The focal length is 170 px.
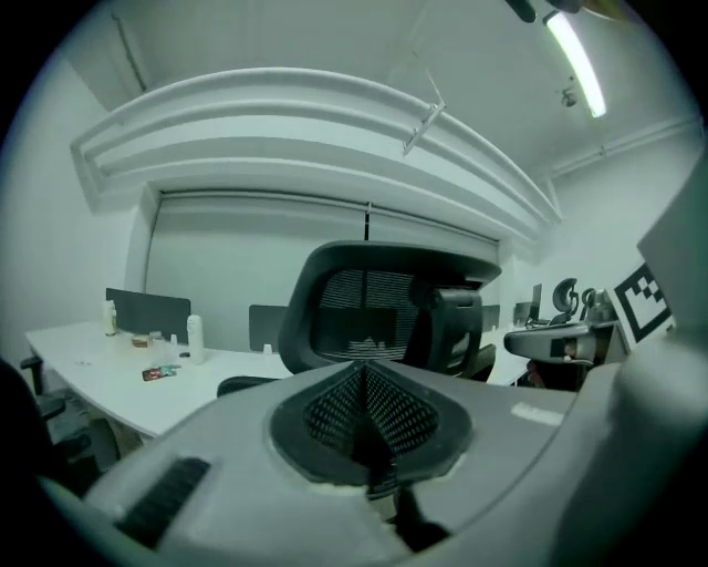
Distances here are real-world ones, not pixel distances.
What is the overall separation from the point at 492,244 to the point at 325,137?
2215 mm

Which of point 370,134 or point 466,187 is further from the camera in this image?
point 466,187

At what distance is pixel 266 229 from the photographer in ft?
3.399

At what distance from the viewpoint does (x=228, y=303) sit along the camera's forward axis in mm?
945

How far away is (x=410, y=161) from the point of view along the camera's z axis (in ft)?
3.341

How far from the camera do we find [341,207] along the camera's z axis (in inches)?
47.47

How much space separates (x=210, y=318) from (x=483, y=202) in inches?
96.05

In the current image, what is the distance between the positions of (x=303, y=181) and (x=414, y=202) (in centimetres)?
83.9

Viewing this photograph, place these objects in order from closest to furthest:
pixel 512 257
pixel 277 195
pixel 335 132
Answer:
pixel 335 132
pixel 277 195
pixel 512 257

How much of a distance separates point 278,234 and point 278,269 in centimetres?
24.6

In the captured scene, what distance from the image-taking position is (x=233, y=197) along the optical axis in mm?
960

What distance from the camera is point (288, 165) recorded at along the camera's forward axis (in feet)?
3.006

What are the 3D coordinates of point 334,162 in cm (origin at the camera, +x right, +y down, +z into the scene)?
(-15.7, -81.6, 99.1)

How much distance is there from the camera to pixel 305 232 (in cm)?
112.2

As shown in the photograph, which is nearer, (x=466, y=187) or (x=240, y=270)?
(x=240, y=270)

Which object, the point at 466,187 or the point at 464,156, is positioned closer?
the point at 464,156

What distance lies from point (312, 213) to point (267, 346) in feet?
3.015

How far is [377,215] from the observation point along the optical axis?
1296 mm

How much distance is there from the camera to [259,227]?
1.021 meters

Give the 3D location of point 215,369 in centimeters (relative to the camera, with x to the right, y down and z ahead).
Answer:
(-58.6, 36.1, 51.6)

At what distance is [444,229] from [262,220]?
5.232ft

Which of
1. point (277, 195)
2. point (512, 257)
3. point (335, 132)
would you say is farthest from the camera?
point (512, 257)

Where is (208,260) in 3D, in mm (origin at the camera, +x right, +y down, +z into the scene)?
(-1009, -142, 905)
